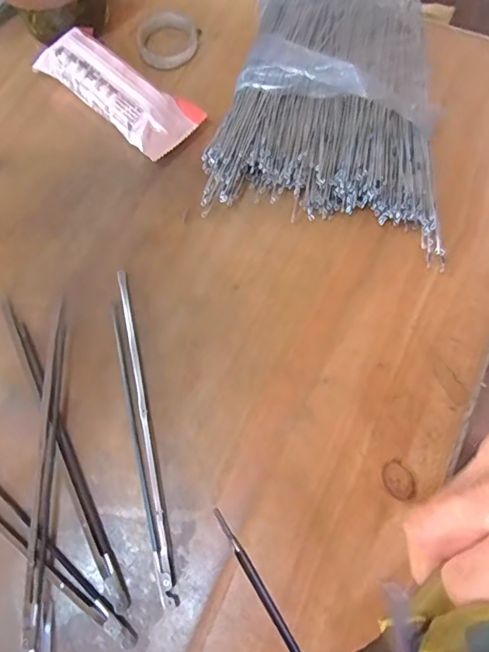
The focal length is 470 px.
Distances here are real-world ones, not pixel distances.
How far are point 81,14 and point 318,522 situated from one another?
39.3 cm

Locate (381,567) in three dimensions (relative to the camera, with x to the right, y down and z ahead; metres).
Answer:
(0.070, 0.123, 0.238)

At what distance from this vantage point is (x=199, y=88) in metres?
0.35

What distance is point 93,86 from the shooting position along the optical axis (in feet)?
1.06

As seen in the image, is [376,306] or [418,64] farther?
[418,64]

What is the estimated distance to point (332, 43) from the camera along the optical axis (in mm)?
333

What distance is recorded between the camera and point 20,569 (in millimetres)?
236

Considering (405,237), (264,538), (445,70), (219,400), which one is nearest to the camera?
(264,538)

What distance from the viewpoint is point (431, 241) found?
29.2cm

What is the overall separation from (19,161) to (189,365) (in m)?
0.20

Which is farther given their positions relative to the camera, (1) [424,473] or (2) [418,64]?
(2) [418,64]

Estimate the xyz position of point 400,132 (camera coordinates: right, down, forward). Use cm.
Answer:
(10.4, -12.8, 30.9)

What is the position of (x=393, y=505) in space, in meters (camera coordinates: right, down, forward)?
(0.079, 0.095, 0.247)

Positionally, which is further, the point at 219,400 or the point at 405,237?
the point at 405,237

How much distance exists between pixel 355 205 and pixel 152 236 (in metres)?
0.13

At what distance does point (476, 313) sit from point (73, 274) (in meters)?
0.25

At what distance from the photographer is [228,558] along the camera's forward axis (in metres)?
0.24

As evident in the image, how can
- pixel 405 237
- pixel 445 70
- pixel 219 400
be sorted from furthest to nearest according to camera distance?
pixel 445 70 > pixel 405 237 > pixel 219 400

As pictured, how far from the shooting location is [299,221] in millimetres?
306

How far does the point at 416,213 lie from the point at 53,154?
251mm

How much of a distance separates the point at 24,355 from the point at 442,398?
24.7cm

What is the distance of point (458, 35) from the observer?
0.36 metres

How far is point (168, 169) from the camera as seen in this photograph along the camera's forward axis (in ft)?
1.08
